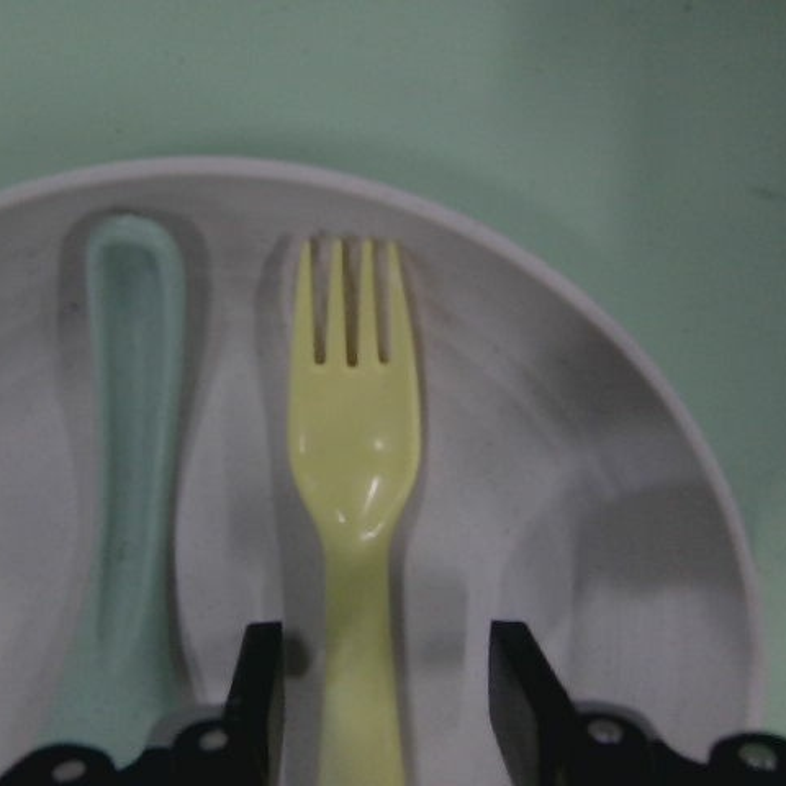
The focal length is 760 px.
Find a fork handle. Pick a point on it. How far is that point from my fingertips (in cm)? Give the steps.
Where the fingertips would meet: pixel (387, 672), depth ≈ 16.0 cm
Fork handle: pixel (361, 754), depth ≈ 15.3 cm
Forward = object depth − fingertip depth = 15.3 − 16.0 = -0.7 cm
Right of the fingertips ≈ -0.6 cm
Down from the fingertips ≈ 1.4 cm
Straight-line distance = √(forward² + right² + down²) = √((-0.7)² + (-0.6)² + 1.4²) = 1.7 cm
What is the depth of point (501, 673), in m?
0.146
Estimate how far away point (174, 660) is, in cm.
16.0
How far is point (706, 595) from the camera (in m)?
0.157
